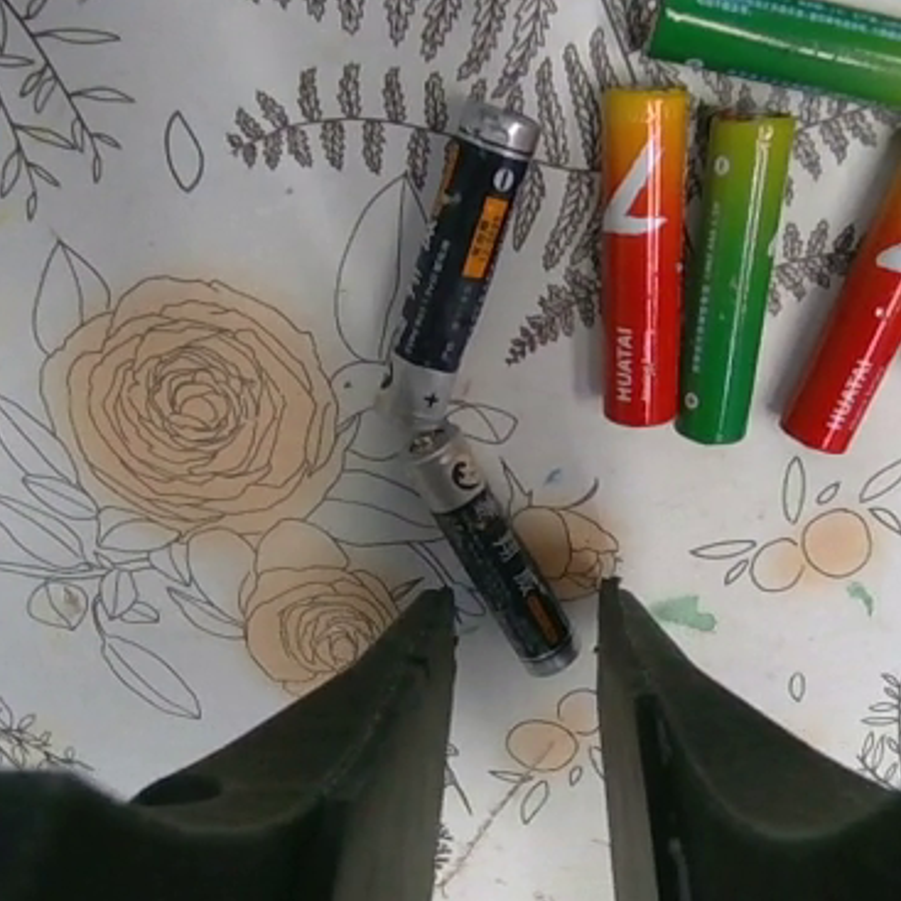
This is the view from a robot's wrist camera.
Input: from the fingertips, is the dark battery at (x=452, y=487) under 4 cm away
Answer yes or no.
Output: yes
